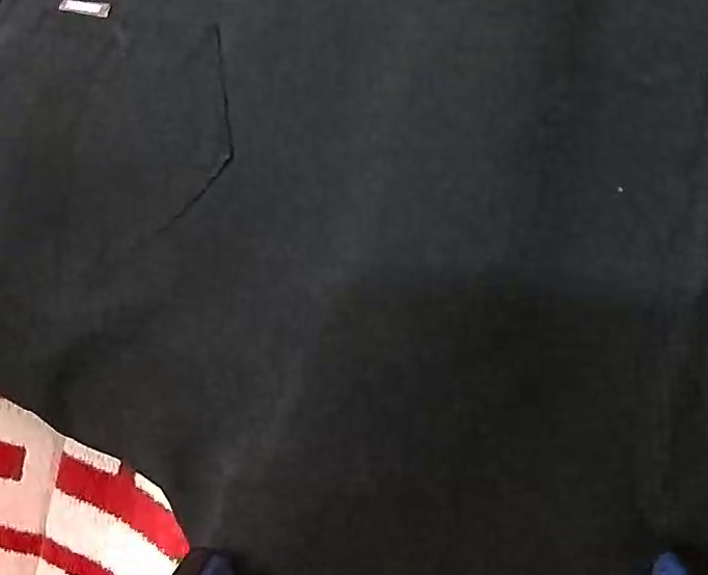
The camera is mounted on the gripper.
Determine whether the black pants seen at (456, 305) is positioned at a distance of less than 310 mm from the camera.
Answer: Yes
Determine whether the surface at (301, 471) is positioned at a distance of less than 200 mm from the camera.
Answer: Yes
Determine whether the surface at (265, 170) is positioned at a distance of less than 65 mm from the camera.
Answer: No
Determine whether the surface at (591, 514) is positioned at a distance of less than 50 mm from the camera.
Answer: No
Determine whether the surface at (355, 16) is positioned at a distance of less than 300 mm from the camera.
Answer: Yes
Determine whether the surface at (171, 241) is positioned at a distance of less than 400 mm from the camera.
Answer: Yes
